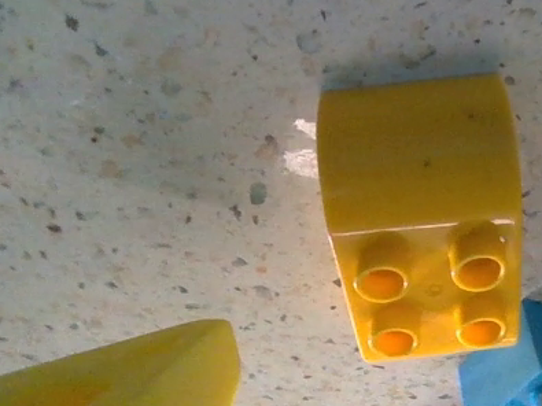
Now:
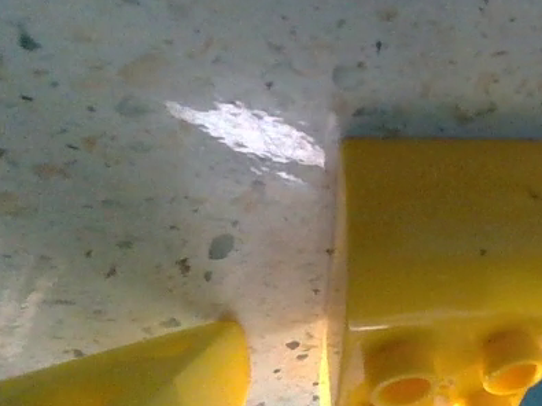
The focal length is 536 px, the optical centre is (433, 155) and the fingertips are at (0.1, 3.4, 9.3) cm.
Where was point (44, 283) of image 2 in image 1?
[147, 230]
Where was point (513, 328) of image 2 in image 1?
[472, 230]
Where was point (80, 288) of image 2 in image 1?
[171, 234]
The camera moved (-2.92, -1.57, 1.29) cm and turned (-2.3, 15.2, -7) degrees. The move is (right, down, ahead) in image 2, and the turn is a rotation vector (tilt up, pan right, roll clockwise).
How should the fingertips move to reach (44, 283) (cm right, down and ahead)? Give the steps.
Match in image 1: (147, 230)
Lens distortion: small
Corrected for the turn = (147, 230) rotated by (2.3, -15.2, 7) degrees = (-78, 169)
Parallax in x = -78 - 44 = -122 px
Pixels from centre = -78 - 433 = -511 px
Depth = (focal length * move right - pixels from centre * move ahead) / parallax = (536 * (-2.92) - (-511) * 1.29) / (-122) = (-1565.12 - (-659.19)) / (-122) = -905.93 / (-122) = 7.4 cm
Right of the camera = (x - centre x) * depth / focal length = (44 - 433) * 7.4 / 536 = -5.4 cm
Down from the camera = (y - centre y) * depth / focal length = (283 - 155) * 7.4 / 536 = 1.8 cm
From the fingertips = (right, down, depth) - fingertips = (-5.4, 1.8, 7.4) - (0.1, 3.4, 9.3) = (-5.5, -1.6, -1.9) cm
Between the fingers? no
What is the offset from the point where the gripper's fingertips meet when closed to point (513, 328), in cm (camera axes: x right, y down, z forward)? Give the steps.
Match in image 1: (472, 230)
Lens distortion: small
Corrected for the turn = (472, 230) rotated by (2.3, -15.2, 7) degrees = (321, 205)
Parallax in x = 321 - 513 = -192 px
Pixels from centre = 321 - 433 = -112 px
Depth = (focal length * move right - pixels from centre * move ahead) / parallax = (536 * (-2.92) - (-112) * 1.29) / (-192) = (-1565.12 - (-144.48)) / (-192) = -1420.64 / (-192) = 7.4 cm
Right of the camera = (x - centre x) * depth / focal length = (513 - 433) * 7.4 / 536 = 1.1 cm
Down from the camera = (y - centre y) * depth / focal length = (328 - 155) * 7.4 / 536 = 2.4 cm
From the fingertips = (right, down, depth) - fingertips = (1.1, 2.4, 7.4) - (0.1, 3.4, 9.3) = (1.0, -1.0, -1.9) cm
Between the fingers? maybe
